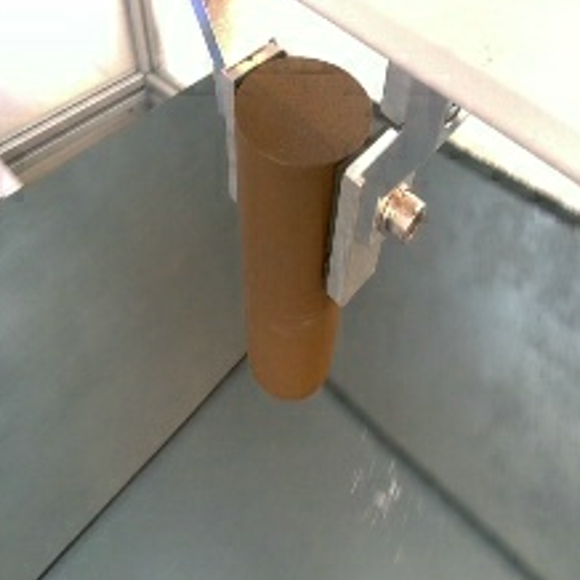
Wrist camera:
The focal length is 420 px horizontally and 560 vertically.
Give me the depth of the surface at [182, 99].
41.6 cm
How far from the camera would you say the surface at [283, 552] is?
34.9 cm
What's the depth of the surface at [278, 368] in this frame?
17.4 cm
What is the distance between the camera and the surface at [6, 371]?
31.5 cm
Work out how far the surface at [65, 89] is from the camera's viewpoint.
76.4 cm
